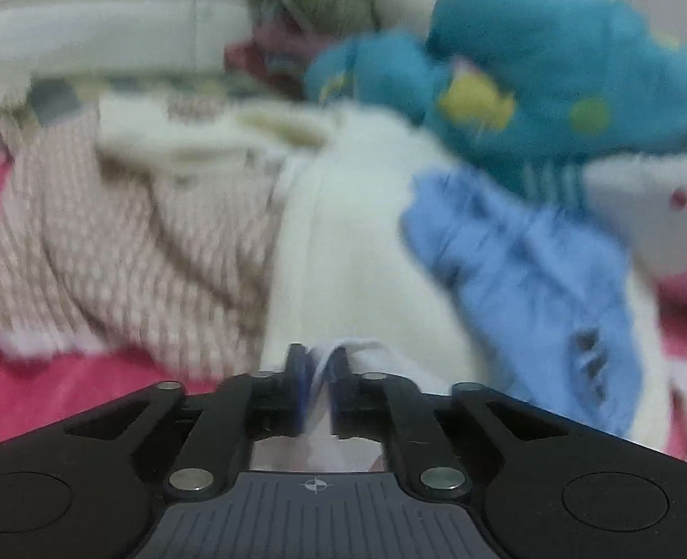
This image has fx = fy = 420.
direct distance the beige knit at column 117, row 247–the spot at pixel column 70, row 155 (inches): 4.0
direct distance the spot at pixel column 460, row 335–the spot at pixel column 196, row 323 (inches): 6.3
direct distance the teal cushion at column 542, row 53–the blue shirt at column 530, row 269 (inches): 10.5
direct distance the spot at pixel column 621, row 62–the spot at pixel column 348, row 34 (inches): 20.3
direct distance the spot at pixel column 382, row 272–the spot at pixel column 558, row 303 (inches): 4.4
depth to the blue shirt at column 530, row 269 (inches): 9.8
